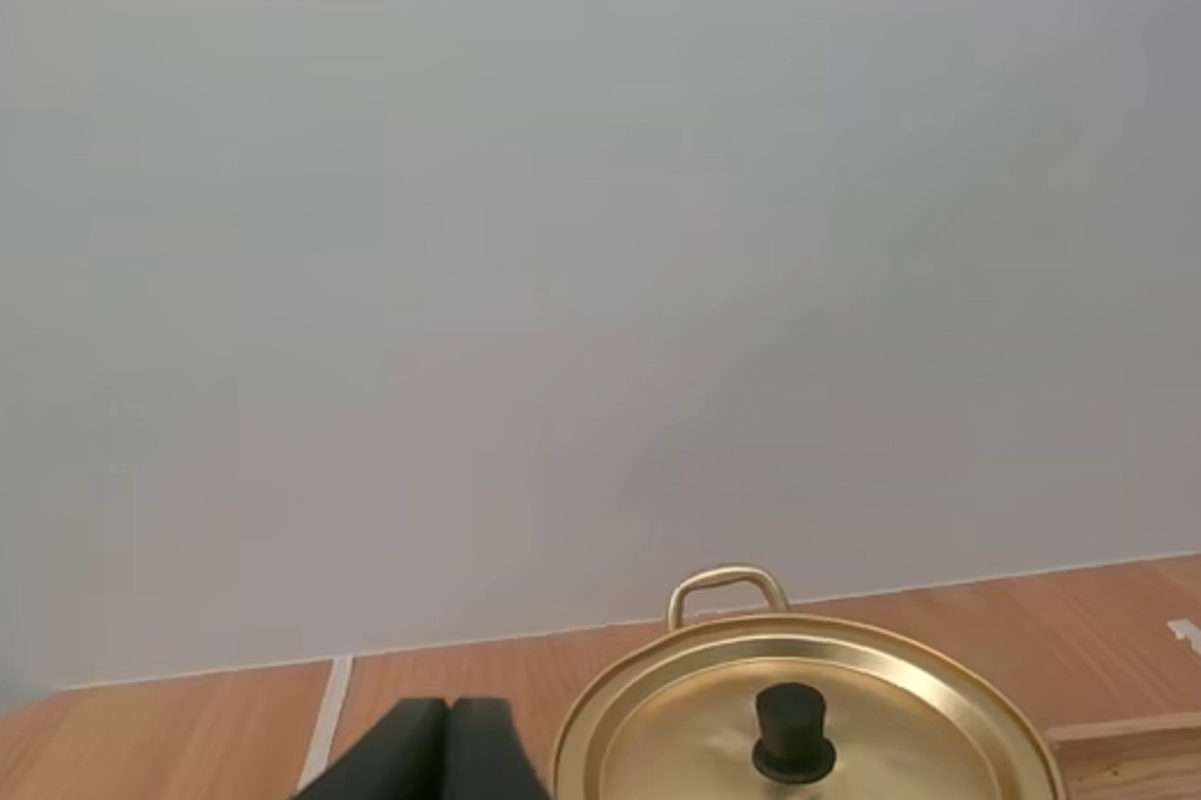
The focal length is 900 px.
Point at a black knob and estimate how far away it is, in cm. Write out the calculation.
Position in the image: (791, 755)
Edges: (794, 683), (794, 782)
Span in pixels = 782 - 683 = 99 px
Actual span ≈ 3.3 cm
Distance from the camera = focal length * actual span / span in pixels = 900 * 3.3 / 99 = 30.0 cm
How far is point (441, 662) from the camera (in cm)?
51.8
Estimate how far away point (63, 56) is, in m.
0.383
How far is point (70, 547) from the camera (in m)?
0.499
